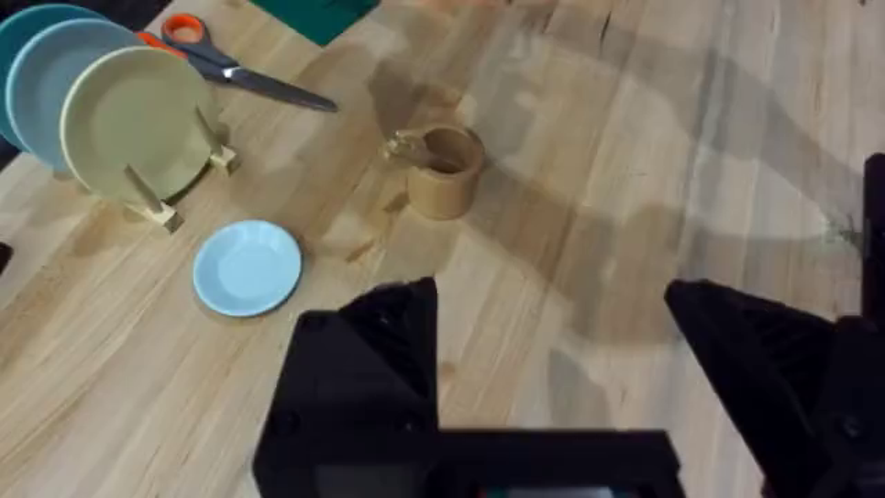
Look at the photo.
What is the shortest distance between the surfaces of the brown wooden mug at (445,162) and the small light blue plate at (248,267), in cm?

9.4

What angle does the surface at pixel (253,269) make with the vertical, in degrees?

90

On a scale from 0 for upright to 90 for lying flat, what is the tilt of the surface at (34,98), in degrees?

9

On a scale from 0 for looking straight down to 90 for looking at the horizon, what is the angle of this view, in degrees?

27

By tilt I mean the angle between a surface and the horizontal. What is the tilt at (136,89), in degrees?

79

